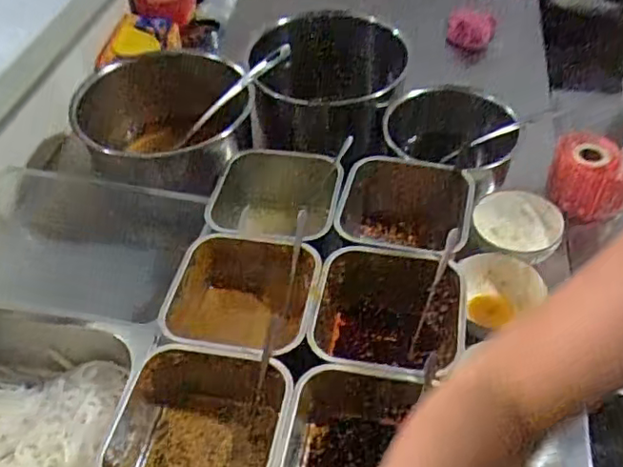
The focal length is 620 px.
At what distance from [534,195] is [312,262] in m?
0.349

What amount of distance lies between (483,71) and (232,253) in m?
0.794

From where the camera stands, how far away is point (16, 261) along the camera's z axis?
93.9cm

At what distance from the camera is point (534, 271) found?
0.783m

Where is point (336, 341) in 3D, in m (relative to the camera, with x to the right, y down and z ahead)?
(0.031, 0.133, 0.757)

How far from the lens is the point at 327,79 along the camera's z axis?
107.7 centimetres

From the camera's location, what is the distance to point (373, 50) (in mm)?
1122

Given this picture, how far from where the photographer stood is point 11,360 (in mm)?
710

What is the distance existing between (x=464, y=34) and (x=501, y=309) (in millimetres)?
651

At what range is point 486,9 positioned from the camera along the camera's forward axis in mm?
1238

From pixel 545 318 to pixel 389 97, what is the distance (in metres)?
0.586

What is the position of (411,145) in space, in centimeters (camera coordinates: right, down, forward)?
(15.9, -14.0, 98.4)

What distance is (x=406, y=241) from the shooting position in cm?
89.1

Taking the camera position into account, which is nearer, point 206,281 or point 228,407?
point 228,407

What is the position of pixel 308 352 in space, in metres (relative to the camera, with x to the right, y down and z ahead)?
(-0.003, 0.123, 0.638)

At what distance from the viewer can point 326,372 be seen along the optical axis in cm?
60.9

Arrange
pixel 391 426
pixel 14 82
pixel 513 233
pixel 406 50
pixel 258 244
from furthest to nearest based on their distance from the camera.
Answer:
pixel 406 50 > pixel 14 82 > pixel 513 233 > pixel 258 244 > pixel 391 426

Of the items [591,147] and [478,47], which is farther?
[478,47]

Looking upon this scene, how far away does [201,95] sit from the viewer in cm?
102.3

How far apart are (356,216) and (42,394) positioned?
0.456 meters

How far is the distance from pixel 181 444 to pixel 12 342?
228 millimetres

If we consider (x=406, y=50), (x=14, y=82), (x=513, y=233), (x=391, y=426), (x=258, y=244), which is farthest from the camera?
(x=406, y=50)

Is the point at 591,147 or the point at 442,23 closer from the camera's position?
the point at 591,147
